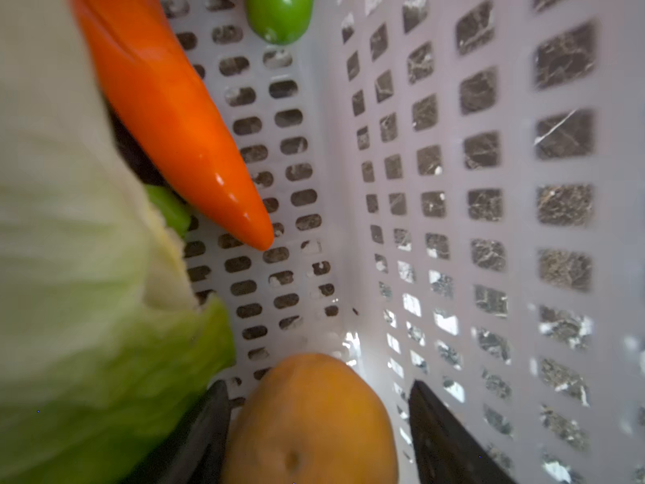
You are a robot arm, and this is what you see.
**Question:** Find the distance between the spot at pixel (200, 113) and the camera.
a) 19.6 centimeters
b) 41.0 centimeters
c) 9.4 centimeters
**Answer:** c

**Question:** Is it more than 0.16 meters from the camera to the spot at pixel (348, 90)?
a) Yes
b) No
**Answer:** b

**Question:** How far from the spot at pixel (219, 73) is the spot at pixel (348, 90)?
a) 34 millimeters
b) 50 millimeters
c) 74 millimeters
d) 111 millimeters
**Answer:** b

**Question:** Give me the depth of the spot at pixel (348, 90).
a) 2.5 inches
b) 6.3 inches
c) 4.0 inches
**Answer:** c

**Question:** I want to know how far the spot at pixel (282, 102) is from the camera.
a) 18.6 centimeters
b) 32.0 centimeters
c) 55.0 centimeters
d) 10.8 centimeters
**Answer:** d

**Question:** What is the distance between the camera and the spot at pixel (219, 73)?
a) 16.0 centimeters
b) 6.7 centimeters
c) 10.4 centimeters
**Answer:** c

